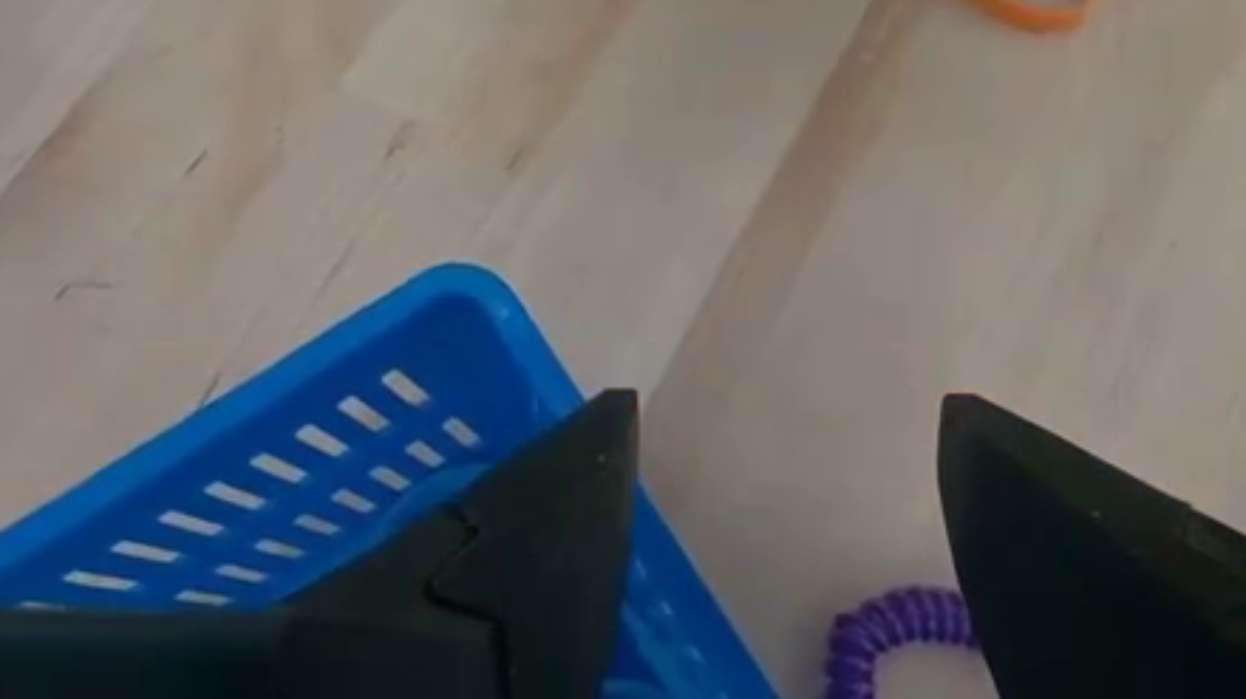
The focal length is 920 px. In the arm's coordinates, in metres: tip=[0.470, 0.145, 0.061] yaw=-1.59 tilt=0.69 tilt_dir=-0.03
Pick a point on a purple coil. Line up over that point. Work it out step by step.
Purple coil: at (865, 635)
Going straight down, the gripper lands at: (773, 481)
Gap right in the picture ≈ 0.016 m
Gap up in the picture ≈ -0.028 m
Picture right, in the arm's axes = (cos(yaw), sin(yaw)) = (cos(-1.59), sin(-1.59)) = (-0.019, -1.000)
Picture up, in the arm's axes = (-sin(yaw), cos(yaw)) = (1.000, -0.019)
Move = gap right × picture right + gap up × picture up = 0.016 × (-0.019, -1.000) + (-0.028) × (1.000, -0.019) = (-0.028, -0.015) m
Target = tip + move = (0.470, 0.145) + (-0.028, -0.015) = (0.442, 0.130) m
Length of the move = √((-0.028)² + (-0.015)²) = 0.032 m
Lined up before the move (within 0.02 m)? 0.032 ≥ 0.02, so no
